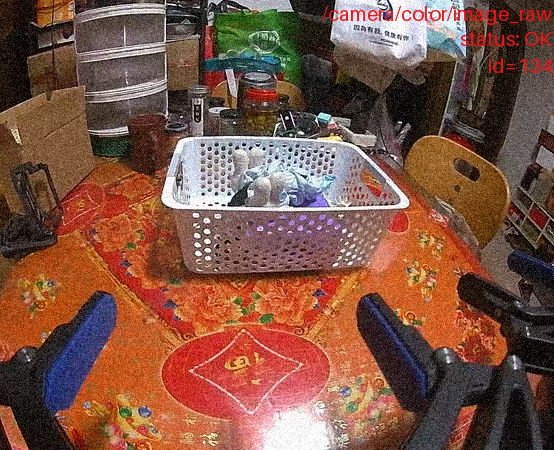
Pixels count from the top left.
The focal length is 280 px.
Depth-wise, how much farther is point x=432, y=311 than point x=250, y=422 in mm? 136 millimetres.
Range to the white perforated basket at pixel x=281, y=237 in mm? 330 millimetres.
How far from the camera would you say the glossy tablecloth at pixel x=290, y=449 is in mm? 212 millimetres.
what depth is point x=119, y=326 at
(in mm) 287 millimetres.
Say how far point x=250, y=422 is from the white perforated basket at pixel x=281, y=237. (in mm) 207 millimetres.
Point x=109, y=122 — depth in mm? 572 millimetres.
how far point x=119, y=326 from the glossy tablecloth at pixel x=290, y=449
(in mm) 238 millimetres.
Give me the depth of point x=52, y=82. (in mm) 746 millimetres.
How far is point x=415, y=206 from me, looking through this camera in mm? 599 millimetres.
